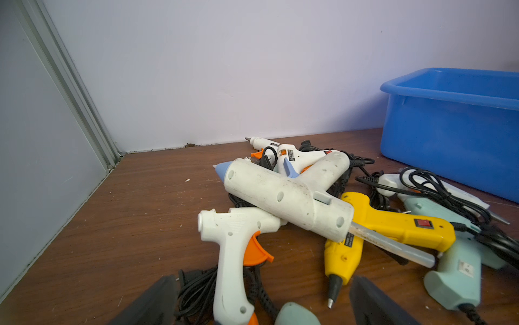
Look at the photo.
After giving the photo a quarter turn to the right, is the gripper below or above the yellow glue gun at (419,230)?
above
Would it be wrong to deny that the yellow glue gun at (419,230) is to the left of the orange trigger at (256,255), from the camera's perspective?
no
